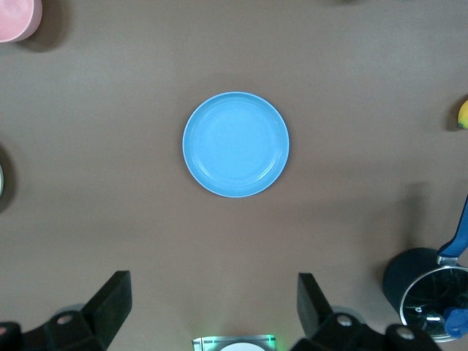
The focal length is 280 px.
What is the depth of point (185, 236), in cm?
59.4
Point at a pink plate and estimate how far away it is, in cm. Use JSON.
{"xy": [20, 14], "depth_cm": 49.3}
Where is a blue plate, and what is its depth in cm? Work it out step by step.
Location: (236, 139)
Edge pixels: (183, 144), (288, 144)
Size in pixels = 288 − 183 = 105 px
Physical size ≈ 19.9 cm
Depth = focal length × physical size ÷ size in pixels = 280 × 19.9 ÷ 105 = 53.1 cm
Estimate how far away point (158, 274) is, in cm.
61.5
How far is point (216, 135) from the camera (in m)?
0.54
